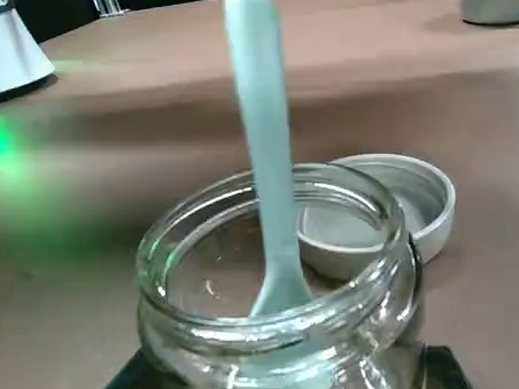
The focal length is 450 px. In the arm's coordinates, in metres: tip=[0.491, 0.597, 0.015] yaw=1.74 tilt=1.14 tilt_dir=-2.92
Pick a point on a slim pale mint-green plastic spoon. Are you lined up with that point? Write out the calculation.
Slim pale mint-green plastic spoon: pixel (261, 109)
Where the gripper would land if lowered vertically: (298, 351)
Offset right in the picture ≈ 0.007 m, after correcting for the viewing angle (in raw pixels, the point is left of the landing spot)
Offset up in the picture ≈ -0.002 m
Picture right, in the arm's axes = (cos(yaw), sin(yaw)) = (cos(1.74), sin(1.74)) = (-0.168, 0.986)
Picture up, in the arm's axes = (-sin(yaw), cos(yaw)) = (-0.986, -0.168)
Move = offset right × picture right + offset up × picture up = 0.007 × (-0.168, 0.986) + (-0.002) × (-0.986, -0.168) = (0.001, 0.007) m
Target = tip + move = (0.491, 0.597) + (0.001, 0.007) = (0.492, 0.604) m
Distance to move = √(0.001² + 0.007²) = 0.007 m
Lined up (within 0.02 m)? 0.007 < 0.02, so yes
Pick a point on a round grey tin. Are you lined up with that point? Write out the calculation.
Round grey tin: pixel (438, 218)
Where the gripper would land if lowered vertically: (298, 351)
Offset right in the picture ≈ 0.062 m
Offset up in the picture ≈ 0.057 m
Picture right, in the arm's axes = (cos(yaw), sin(yaw)) = (cos(1.74), sin(1.74)) = (-0.168, 0.986)
Picture up, in the arm's axes = (-sin(yaw), cos(yaw)) = (-0.986, -0.168)
Move = offset right × picture right + offset up × picture up = 0.062 × (-0.168, 0.986) + 0.057 × (-0.986, -0.168) = (-0.067, 0.052) m
Target = tip + move = (0.491, 0.597) + (-0.067, 0.052) = (0.424, 0.649) m
Distance to move = √((-0.067)² + 0.052²) = 0.085 m
Lined up (within 0.02 m)? 0.085 ≥ 0.02, so no
